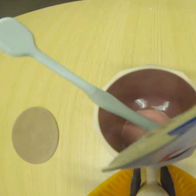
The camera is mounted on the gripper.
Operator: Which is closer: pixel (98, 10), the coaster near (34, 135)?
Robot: coaster near (34, 135)
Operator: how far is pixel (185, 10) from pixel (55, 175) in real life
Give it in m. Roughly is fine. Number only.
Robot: 0.45
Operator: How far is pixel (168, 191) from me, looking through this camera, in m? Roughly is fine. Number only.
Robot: 0.08
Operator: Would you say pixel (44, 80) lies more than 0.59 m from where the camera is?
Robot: no
